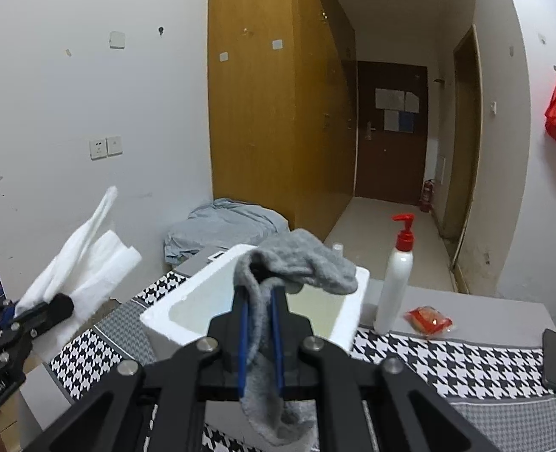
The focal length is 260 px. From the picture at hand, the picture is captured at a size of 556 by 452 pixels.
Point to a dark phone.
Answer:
[554,357]

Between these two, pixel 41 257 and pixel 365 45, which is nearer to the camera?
pixel 41 257

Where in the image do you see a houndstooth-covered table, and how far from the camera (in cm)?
[428, 362], 31.5 cm

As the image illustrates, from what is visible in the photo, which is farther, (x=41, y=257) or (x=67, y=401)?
(x=41, y=257)

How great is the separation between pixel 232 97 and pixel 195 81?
0.252m

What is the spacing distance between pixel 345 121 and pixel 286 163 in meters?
1.632

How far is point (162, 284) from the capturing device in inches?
20.20

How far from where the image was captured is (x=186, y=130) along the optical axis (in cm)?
138.1

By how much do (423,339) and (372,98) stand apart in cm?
366.7

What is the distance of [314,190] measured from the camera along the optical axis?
6.099 feet

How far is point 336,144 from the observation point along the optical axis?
92.48 inches

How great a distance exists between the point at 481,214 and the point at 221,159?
1837mm

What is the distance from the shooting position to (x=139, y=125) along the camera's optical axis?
107.7 centimetres

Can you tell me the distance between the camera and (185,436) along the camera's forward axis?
0.133 ft

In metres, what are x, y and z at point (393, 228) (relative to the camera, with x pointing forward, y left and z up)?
(2.743, -1.314, -0.028)

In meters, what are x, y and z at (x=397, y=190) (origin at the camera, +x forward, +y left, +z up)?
(3.544, -1.778, 0.516)

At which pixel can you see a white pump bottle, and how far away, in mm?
(396, 277), 347 mm

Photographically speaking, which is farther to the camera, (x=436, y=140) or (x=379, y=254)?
(x=436, y=140)

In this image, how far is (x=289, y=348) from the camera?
0.079 meters

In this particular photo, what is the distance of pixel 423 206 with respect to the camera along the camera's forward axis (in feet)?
10.681

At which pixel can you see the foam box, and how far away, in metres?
[169,314], 0.212 metres

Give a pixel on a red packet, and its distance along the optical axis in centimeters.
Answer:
(428, 320), 37.4 centimeters

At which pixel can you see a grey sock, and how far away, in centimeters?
[300, 262], 13.5 centimeters
